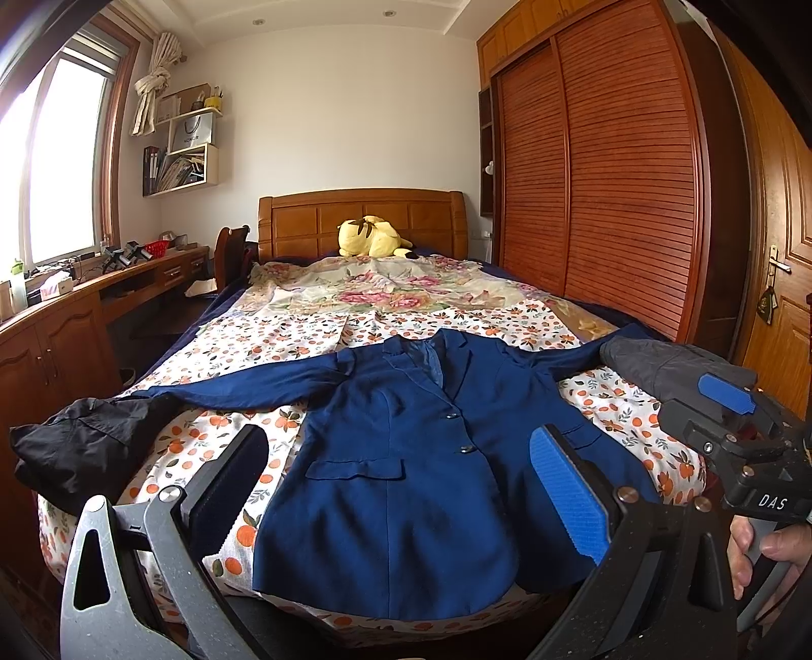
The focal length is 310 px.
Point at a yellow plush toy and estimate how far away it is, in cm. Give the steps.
Location: (370, 234)
Opposite edges: (338, 236), (400, 236)
Size in the image = 400 - 338 = 62 px
Real size ~ 37.4 cm
Depth = focal length * real size / size in the image = 310 * 37.4 / 62 = 187.0 cm
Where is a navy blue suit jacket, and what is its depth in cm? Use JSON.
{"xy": [410, 507], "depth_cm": 32.2}
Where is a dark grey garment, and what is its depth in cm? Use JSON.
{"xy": [664, 369], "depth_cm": 45.9}
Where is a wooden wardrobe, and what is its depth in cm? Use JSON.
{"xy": [621, 186], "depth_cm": 80.8}
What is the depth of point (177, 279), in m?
1.46
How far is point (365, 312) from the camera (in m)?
1.05
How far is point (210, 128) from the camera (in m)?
1.40
